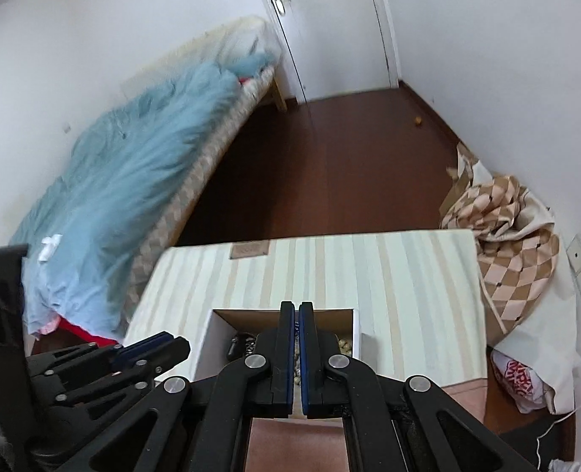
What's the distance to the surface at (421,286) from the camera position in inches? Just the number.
12.5
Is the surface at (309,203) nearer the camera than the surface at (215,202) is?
yes
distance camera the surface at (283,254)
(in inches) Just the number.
16.9
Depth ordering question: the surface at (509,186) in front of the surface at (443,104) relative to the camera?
yes
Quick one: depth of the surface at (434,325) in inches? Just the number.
10.9
